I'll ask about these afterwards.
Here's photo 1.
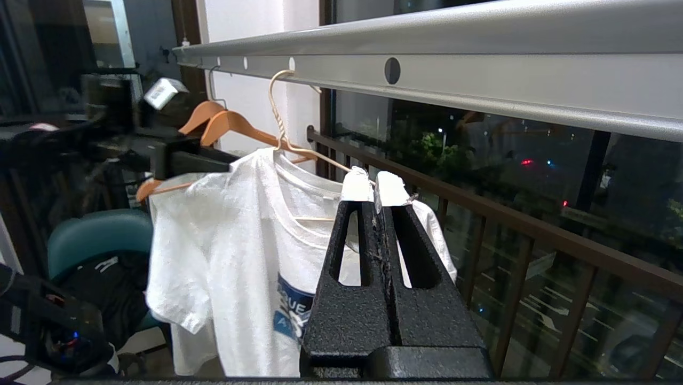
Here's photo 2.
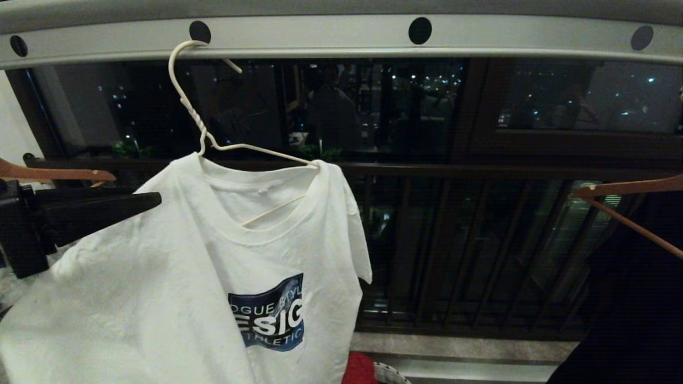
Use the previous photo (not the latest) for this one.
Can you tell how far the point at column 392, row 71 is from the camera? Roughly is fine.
approx. 27 cm
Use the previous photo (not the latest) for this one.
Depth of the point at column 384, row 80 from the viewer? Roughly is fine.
approx. 28 cm
